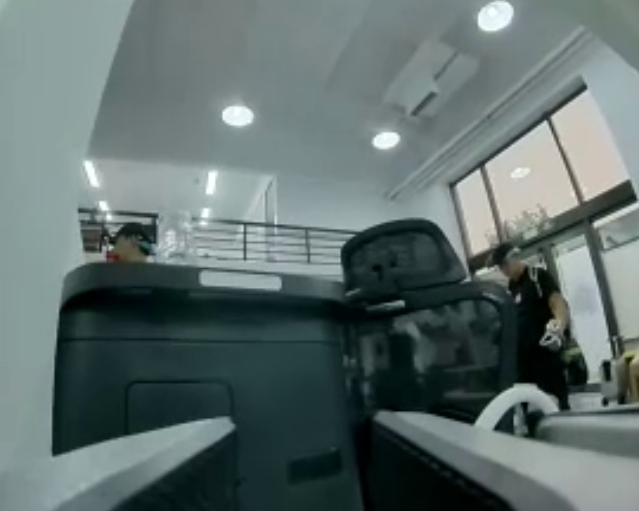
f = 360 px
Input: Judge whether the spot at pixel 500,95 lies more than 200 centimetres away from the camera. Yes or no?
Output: yes
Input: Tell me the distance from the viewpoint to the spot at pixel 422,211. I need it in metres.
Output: Depth: 7.345 metres.
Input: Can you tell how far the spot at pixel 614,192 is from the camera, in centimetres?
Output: Estimated at 422.7 centimetres.
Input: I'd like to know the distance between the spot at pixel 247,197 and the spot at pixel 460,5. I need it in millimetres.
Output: I get 4651 millimetres.
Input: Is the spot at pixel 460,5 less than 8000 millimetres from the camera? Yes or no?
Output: yes
